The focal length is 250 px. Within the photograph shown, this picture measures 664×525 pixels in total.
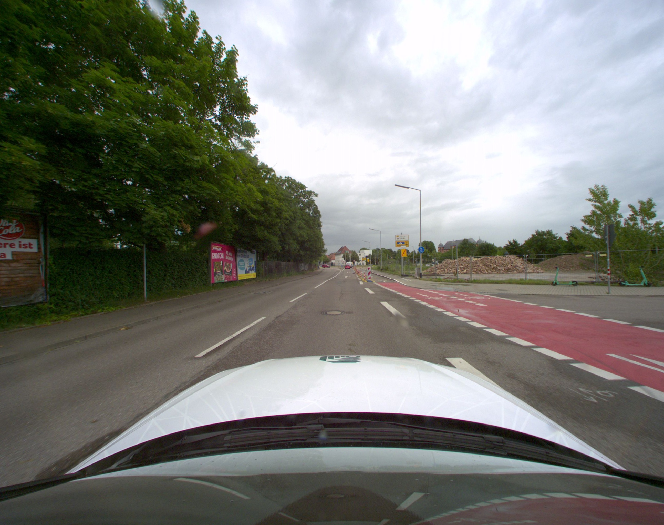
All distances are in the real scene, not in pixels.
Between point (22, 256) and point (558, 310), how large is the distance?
15057 millimetres

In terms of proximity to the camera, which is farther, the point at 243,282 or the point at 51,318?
the point at 243,282

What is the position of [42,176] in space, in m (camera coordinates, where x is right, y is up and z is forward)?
(-6.04, 1.71, 5.09)

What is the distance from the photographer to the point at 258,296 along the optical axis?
12344mm

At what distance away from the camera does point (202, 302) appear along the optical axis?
10067 millimetres

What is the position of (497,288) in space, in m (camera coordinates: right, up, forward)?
(9.17, -1.56, 14.18)

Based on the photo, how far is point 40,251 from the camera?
7.02 meters

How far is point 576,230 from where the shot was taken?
1731 centimetres

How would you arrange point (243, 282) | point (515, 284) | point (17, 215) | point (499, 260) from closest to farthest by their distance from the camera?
point (17, 215) → point (515, 284) → point (243, 282) → point (499, 260)

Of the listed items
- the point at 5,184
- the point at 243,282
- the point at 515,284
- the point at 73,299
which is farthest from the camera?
the point at 243,282

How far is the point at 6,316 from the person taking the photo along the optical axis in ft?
20.6

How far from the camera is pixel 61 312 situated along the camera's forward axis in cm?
737

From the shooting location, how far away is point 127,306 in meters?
8.91

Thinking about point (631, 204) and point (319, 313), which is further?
point (631, 204)

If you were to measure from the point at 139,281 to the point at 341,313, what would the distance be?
8.68m

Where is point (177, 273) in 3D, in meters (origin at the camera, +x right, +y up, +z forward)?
(-8.07, -0.64, 12.62)

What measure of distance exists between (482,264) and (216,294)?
3233cm

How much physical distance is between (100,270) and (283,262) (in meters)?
24.1

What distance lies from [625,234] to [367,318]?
2091cm

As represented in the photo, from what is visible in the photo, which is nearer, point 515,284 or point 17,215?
point 17,215

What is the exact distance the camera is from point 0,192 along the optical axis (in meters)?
4.69

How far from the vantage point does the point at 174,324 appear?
6.66 m

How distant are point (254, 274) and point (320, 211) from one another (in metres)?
20.5
